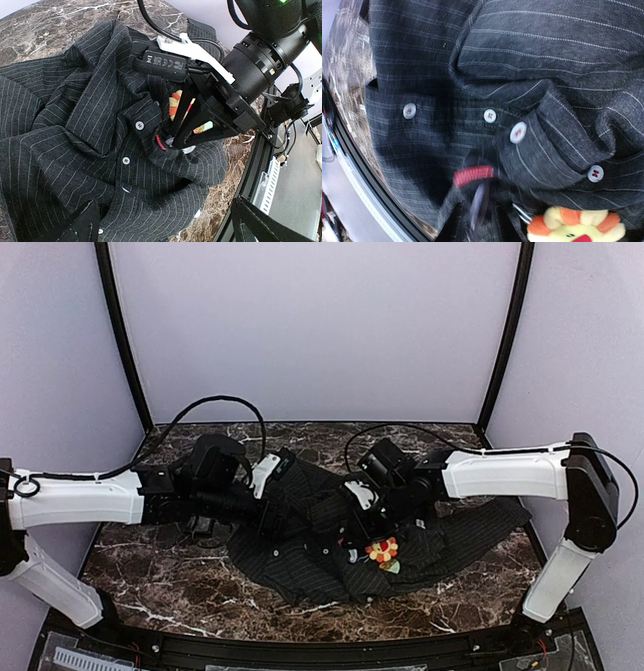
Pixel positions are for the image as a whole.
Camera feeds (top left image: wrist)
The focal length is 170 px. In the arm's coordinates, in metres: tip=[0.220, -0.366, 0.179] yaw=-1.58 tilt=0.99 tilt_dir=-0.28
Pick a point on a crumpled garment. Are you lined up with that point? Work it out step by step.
Crumpled garment: pixel (76, 130)
Where the gripper would land, going straight down: (131, 210)
Gap right in the image ≈ -0.072 m
Gap up in the image ≈ 0.088 m
Image right, in the arm's axes = (cos(yaw), sin(yaw)) = (cos(-1.58), sin(-1.58)) = (-0.009, -1.000)
Image up, in the arm's axes = (-sin(yaw), cos(yaw)) = (1.000, -0.009)
Move = gap right × image right + gap up × image up = -0.072 × (-0.009, -1.000) + 0.088 × (1.000, -0.009) = (0.089, 0.071) m
Target = tip + move = (0.220, -0.366) + (0.089, 0.071) = (0.309, -0.295) m
Distance to move = √(0.089² + 0.071²) = 0.114 m
Lined up (within 0.02 m)? 0.114 ≥ 0.02, so no
